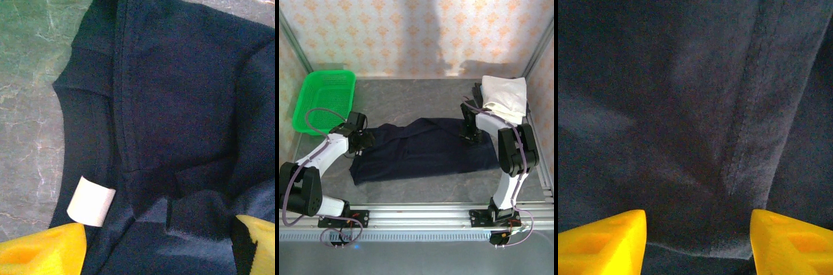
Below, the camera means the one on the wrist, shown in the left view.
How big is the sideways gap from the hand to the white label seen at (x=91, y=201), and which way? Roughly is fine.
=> Maybe 4 centimeters to the left.
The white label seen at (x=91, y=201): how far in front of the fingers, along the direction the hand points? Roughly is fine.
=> Approx. 4 centimeters.
